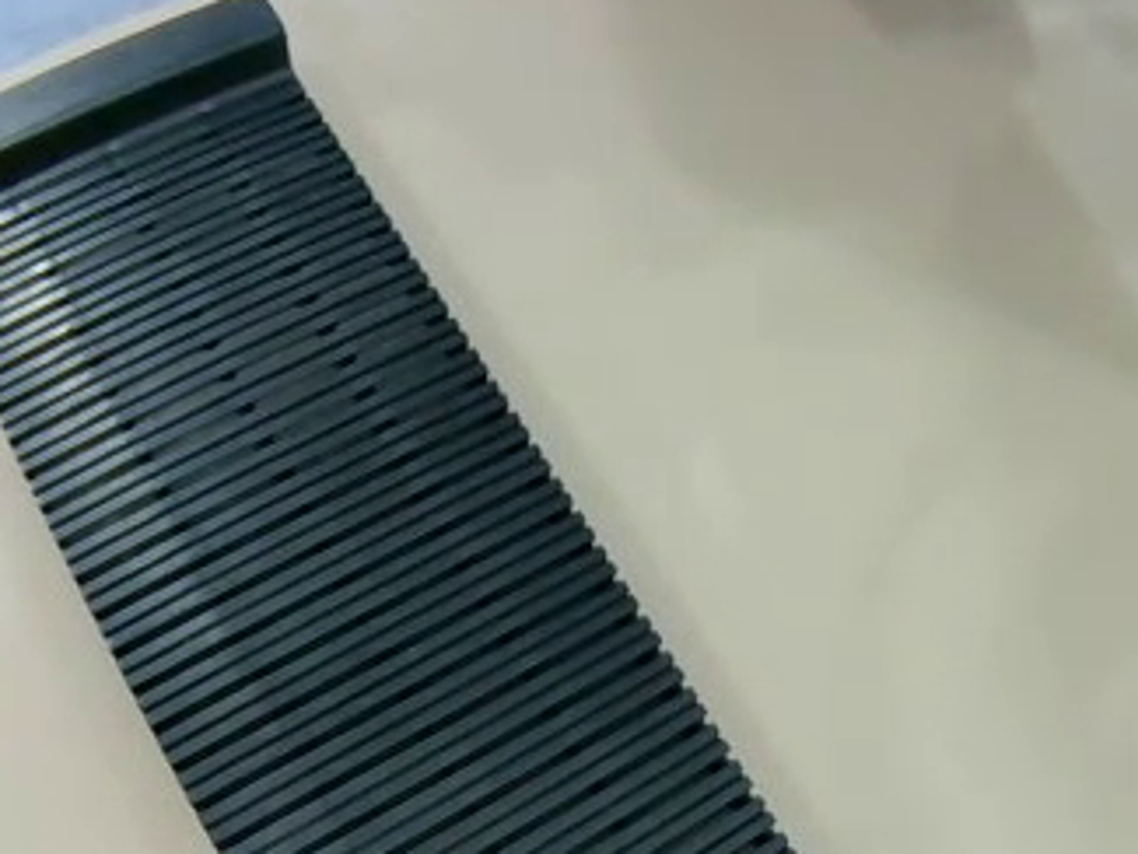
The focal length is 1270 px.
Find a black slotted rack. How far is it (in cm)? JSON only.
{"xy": [362, 680], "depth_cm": 44.8}
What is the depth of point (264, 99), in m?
0.515
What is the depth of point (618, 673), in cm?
46.3
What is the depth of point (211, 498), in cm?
46.0
